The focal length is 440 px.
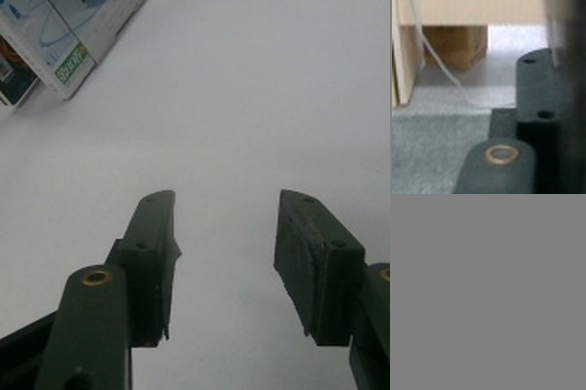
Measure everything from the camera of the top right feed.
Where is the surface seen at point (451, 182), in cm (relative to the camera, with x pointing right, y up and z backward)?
(-10.8, -25.0, -132.1)

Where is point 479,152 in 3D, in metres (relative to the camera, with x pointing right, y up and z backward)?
(-0.001, -0.009, -0.075)

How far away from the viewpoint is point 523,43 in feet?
7.01

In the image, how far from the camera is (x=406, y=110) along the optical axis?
164.3cm

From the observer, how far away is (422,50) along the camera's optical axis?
1862 mm

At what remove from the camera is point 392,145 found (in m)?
1.47

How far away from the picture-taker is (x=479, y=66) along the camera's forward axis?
1936 mm

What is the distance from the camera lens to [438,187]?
4.284 feet

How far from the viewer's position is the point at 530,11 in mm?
1464

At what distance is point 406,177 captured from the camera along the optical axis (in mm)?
1346

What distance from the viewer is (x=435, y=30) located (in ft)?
5.89
